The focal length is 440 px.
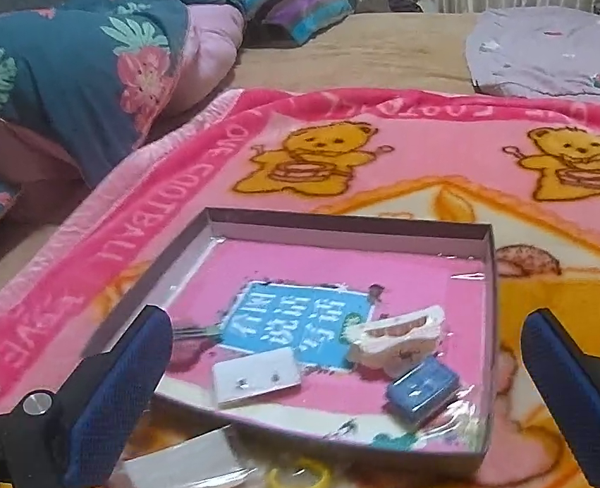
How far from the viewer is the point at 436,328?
11.81 inches

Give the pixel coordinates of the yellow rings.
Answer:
(298, 484)

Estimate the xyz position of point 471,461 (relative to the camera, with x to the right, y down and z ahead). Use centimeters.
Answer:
(9.4, 12.8, 21.3)

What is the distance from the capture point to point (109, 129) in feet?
1.937

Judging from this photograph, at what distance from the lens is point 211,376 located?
1.088ft

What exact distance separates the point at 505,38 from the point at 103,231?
3.617ft

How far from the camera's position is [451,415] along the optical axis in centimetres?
26.7

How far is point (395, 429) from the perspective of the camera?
27.0cm

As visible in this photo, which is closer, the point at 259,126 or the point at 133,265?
the point at 133,265

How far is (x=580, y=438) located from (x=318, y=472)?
0.695ft

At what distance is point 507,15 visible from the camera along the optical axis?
4.196 feet

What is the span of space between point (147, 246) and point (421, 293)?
32.3 cm

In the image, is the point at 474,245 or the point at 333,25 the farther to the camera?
the point at 333,25

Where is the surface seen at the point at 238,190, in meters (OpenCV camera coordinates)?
(-0.082, -0.070, 0.567)

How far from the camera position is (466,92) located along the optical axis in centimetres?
74.1

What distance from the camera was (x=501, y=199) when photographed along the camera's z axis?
17.84 inches

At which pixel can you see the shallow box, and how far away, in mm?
(481, 336), 315 mm

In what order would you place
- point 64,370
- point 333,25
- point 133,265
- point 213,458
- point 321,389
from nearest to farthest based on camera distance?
point 213,458 < point 321,389 < point 64,370 < point 133,265 < point 333,25

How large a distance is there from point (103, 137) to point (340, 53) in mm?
748
